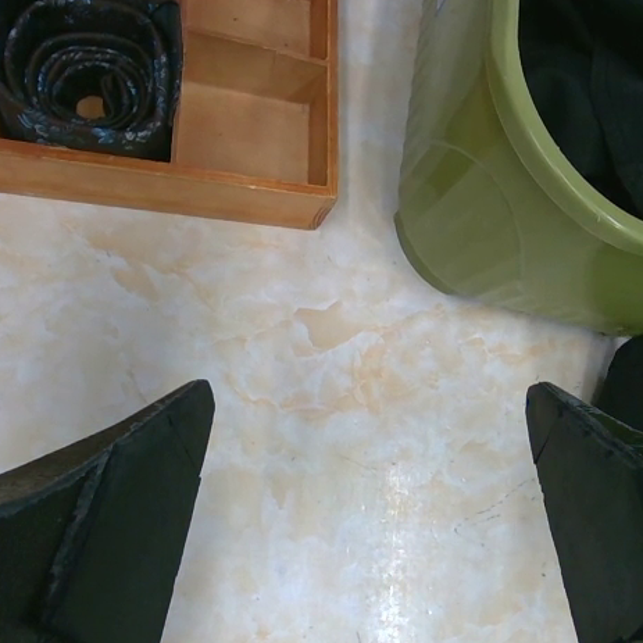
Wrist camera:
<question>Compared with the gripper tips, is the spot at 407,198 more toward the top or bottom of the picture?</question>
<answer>The spot at 407,198 is closer to the top edge than the gripper tips.</answer>
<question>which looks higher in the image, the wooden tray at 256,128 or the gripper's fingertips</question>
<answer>In the image, the wooden tray at 256,128 appears higher than the gripper's fingertips.</answer>
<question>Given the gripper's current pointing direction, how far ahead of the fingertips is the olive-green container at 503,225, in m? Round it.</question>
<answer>I'd say 0.12 metres.</answer>
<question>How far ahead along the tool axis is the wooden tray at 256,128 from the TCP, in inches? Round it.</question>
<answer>Around 9 inches forward.</answer>
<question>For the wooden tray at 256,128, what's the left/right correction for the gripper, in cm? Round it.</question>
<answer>Maybe 7 centimetres to the left.</answer>
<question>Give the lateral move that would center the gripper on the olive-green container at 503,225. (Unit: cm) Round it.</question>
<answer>6 centimetres to the right or so.</answer>
